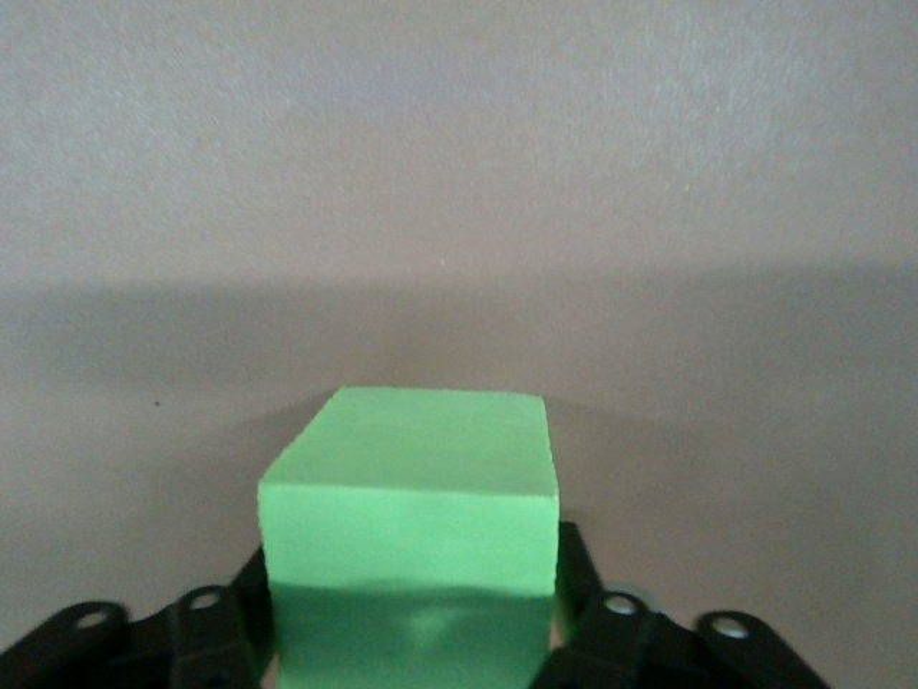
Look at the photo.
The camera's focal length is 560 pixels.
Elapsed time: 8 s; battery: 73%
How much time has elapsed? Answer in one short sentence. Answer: The elapsed time is 8 s.
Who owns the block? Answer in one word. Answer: Unknown
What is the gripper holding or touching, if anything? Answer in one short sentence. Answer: The gripper is holding a green block.
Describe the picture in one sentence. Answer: A bright green block sits between two black gripper fingers in front of a plain greyish-beige surface with soft shadows.
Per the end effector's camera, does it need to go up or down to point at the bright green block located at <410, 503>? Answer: Up
